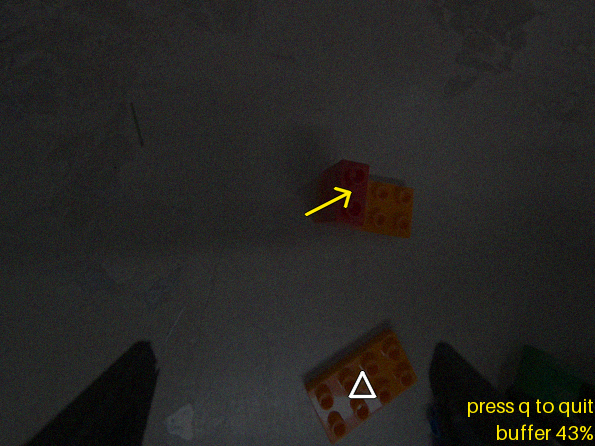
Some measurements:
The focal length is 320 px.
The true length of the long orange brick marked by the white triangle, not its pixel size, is 6.3 cm.
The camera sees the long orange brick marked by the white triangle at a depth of 19.1 cm.
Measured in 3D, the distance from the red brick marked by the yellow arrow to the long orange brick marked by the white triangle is 11.0 cm.
